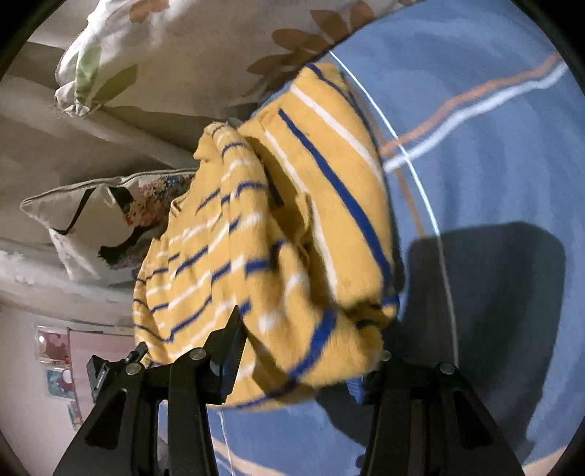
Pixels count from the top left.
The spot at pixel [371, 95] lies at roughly 10 centimeters from the camera.
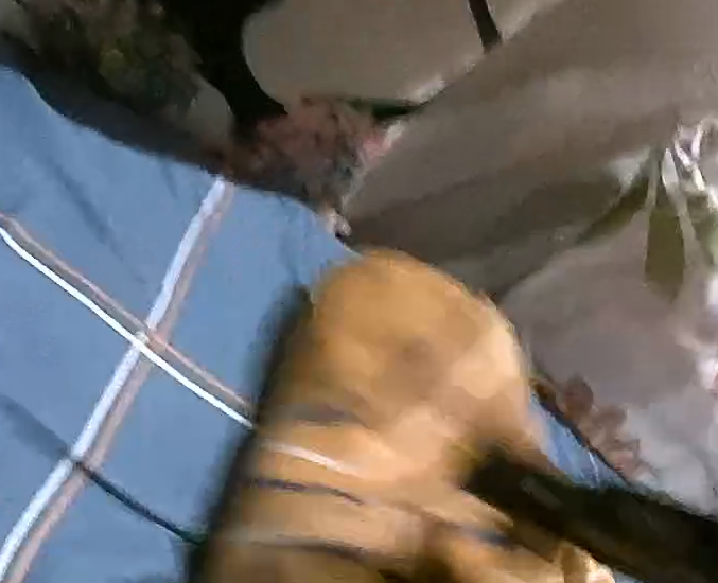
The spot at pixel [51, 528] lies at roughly 21 centimeters from the camera.
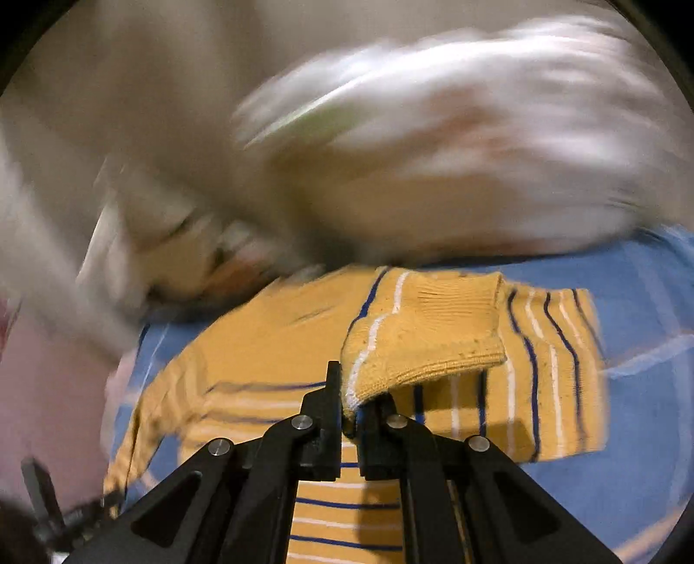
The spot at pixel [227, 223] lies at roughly 34 centimeters from the camera.
